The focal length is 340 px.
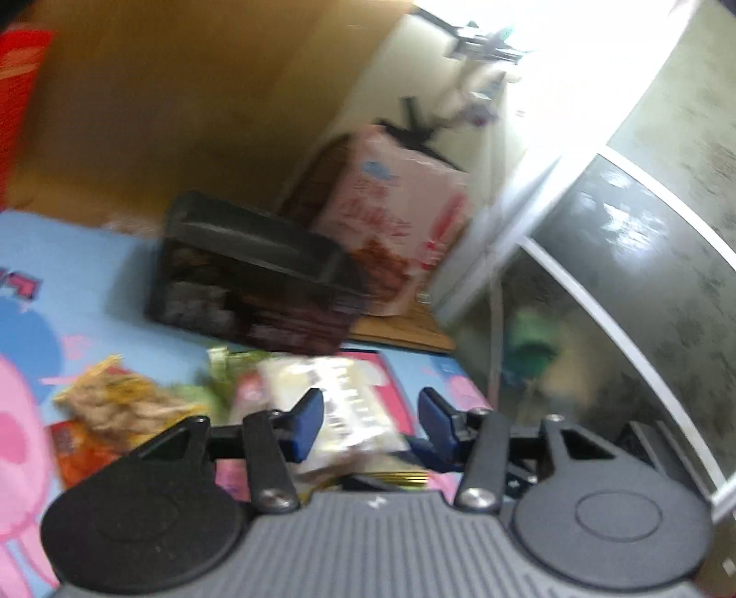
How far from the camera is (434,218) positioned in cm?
46.2

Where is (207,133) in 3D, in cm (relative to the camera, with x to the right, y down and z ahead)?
(-18.5, -20.0, 30.4)

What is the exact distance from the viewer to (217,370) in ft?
0.741

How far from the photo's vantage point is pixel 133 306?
0.245 m

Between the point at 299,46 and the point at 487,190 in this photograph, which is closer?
the point at 299,46

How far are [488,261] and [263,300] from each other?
0.530 meters

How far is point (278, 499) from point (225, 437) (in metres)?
0.033

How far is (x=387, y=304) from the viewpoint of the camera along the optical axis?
20.02 inches

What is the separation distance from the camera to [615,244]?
516mm

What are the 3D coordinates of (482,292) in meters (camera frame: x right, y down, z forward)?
(0.225, -0.048, 0.701)

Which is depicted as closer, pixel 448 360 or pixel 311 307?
pixel 311 307

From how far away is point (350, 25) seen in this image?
0.912 feet

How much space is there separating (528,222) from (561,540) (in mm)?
690

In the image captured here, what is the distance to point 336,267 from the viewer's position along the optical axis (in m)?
0.399

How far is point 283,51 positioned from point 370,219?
23.4cm

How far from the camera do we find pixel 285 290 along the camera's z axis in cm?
28.8

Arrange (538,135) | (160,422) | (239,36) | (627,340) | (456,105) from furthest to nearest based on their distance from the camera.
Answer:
1. (538,135)
2. (627,340)
3. (456,105)
4. (239,36)
5. (160,422)

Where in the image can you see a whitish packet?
(341,405)
